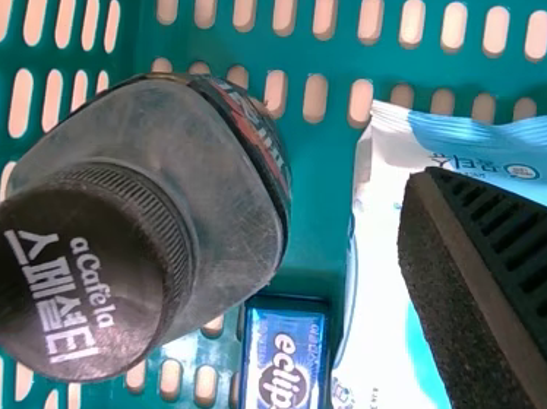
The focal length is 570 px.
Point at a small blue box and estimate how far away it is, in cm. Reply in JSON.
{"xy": [283, 383], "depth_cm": 24.6}
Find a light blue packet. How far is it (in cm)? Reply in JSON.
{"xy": [382, 297], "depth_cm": 21.7}
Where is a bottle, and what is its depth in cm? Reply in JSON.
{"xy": [204, 187], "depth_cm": 12.4}
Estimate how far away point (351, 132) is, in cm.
25.7
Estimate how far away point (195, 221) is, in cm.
12.2
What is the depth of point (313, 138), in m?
0.26
